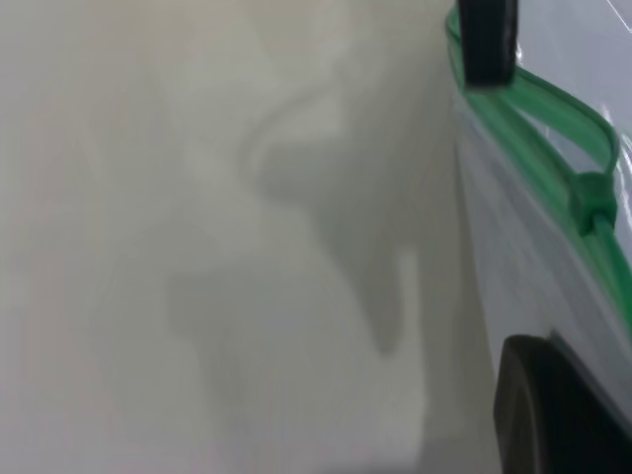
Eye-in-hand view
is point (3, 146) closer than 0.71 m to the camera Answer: Yes.
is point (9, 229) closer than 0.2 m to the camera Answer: No.
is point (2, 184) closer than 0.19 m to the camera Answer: No.
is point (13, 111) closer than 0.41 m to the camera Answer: Yes.
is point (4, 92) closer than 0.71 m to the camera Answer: Yes.
